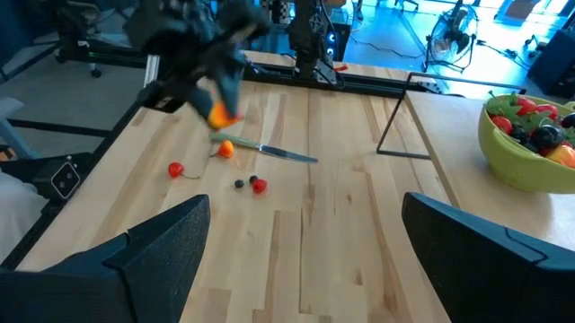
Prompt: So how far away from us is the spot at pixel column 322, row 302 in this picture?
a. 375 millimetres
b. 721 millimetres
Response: a.

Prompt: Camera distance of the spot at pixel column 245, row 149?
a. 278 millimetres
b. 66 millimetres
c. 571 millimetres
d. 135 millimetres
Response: c.

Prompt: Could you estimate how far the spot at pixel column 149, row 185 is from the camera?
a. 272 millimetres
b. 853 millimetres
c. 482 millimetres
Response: c.

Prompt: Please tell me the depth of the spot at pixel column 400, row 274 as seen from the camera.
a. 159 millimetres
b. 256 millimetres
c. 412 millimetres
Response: c.

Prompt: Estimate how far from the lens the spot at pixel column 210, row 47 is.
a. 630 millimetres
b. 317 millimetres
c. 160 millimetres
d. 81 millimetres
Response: b.

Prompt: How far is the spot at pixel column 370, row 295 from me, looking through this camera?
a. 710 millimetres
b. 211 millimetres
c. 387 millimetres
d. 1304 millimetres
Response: c.

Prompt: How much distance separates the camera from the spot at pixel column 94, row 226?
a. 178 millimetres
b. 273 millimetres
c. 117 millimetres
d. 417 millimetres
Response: d.

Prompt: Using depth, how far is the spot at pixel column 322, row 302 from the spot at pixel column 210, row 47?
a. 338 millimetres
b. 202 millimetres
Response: a.

